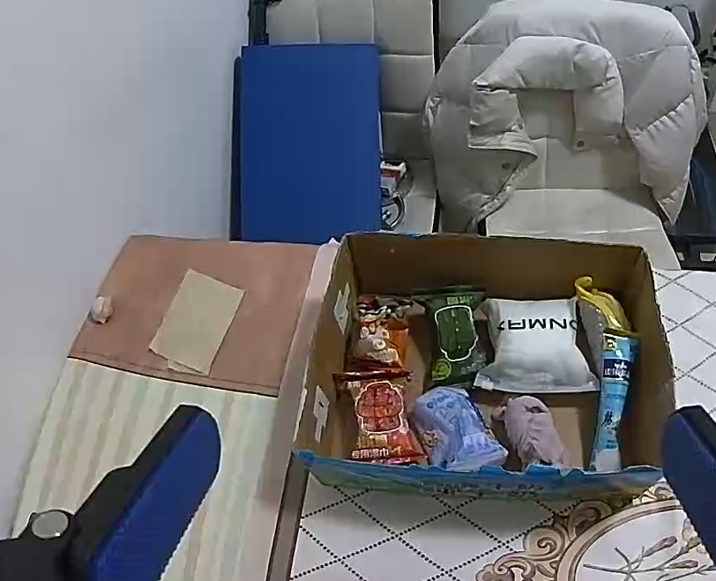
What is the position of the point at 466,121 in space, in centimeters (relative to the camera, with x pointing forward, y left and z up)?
(99.5, -20.5, 32.7)

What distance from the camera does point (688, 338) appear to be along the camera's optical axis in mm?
573

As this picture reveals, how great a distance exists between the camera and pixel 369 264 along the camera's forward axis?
625mm

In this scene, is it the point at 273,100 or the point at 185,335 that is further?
the point at 273,100

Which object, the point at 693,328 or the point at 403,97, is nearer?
the point at 693,328

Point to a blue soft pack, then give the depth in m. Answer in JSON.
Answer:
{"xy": [457, 429], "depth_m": 0.514}

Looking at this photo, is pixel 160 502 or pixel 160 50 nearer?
pixel 160 502

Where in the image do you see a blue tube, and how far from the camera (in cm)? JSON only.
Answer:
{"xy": [615, 397], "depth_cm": 49.6}

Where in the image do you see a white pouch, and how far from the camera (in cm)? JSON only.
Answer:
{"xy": [536, 344], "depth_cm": 53.6}

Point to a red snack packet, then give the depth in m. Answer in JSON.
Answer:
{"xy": [381, 416], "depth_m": 0.537}

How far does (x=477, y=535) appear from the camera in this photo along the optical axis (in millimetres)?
493

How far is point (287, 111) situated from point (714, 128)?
1723mm

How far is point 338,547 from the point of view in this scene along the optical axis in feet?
1.662

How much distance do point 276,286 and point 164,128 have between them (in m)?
0.370

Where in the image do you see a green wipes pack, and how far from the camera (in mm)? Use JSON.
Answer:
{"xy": [457, 337], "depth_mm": 571}

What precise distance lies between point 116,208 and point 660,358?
0.744 m

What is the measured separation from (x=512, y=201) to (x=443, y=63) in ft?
1.121

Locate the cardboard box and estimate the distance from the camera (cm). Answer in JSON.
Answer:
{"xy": [496, 257], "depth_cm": 58.0}

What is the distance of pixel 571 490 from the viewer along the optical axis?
453 millimetres

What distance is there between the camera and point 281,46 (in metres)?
1.030

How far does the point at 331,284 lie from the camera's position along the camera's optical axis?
565 millimetres

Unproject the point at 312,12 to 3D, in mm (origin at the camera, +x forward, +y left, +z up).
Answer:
(1055, 114, 591)

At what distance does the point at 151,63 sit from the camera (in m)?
0.764
